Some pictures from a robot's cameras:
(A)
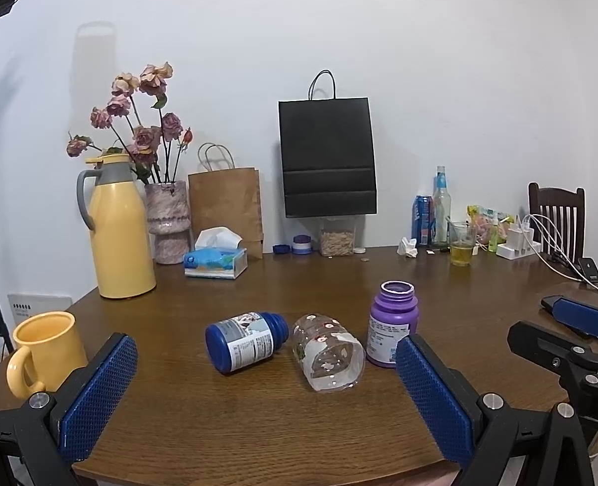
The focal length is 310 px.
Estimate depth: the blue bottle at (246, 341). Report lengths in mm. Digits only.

338

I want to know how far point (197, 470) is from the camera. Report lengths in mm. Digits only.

196

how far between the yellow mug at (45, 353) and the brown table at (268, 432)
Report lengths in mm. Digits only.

266

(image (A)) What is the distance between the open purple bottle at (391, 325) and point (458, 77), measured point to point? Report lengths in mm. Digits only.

987

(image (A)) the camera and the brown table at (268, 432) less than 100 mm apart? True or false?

false

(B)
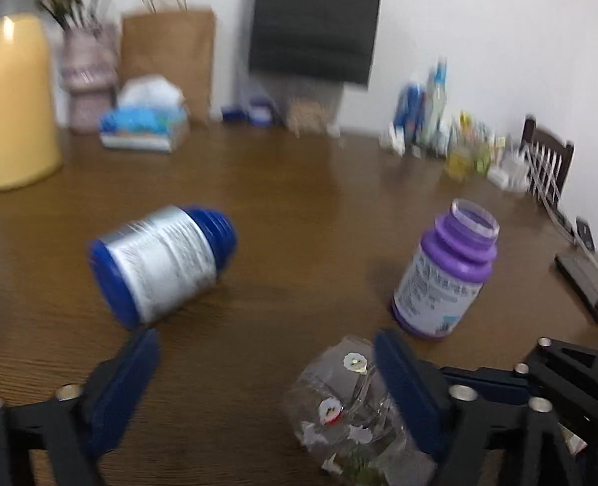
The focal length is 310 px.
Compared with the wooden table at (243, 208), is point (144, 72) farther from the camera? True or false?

true

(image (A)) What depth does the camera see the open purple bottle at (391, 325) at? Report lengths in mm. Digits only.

335

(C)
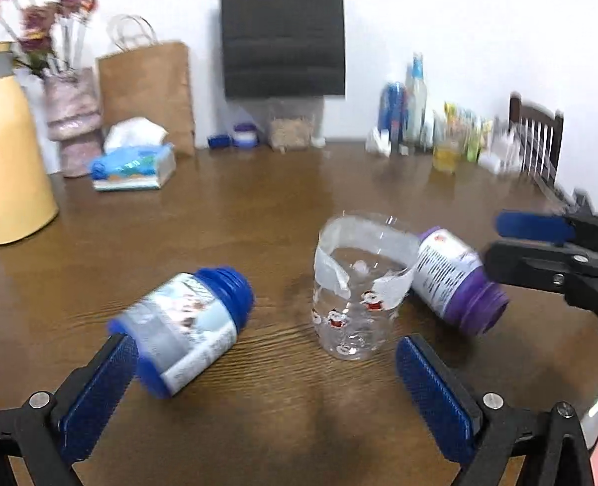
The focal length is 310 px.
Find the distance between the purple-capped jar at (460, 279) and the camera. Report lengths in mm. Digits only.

222

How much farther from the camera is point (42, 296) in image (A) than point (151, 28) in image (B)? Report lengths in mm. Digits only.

433

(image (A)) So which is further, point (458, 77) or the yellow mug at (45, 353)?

point (458, 77)

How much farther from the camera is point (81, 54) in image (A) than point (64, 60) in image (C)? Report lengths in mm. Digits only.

343

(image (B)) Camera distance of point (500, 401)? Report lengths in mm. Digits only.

112

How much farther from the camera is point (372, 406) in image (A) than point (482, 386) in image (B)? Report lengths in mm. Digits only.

166

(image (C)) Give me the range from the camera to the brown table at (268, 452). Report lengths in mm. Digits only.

153

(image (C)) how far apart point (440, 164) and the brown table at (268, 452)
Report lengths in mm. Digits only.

641

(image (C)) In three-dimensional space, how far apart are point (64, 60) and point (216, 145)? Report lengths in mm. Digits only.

409

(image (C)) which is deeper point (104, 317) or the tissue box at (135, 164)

tissue box at (135, 164)

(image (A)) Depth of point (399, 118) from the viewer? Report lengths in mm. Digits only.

894

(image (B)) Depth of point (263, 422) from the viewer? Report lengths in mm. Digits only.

152

